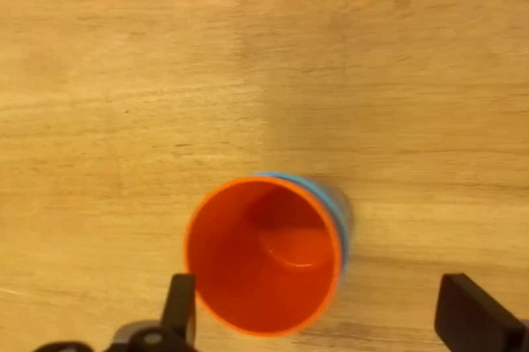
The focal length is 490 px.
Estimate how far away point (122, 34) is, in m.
0.335
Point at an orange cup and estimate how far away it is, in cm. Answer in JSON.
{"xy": [265, 255], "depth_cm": 32.0}
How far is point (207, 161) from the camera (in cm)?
33.5
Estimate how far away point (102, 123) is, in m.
0.354
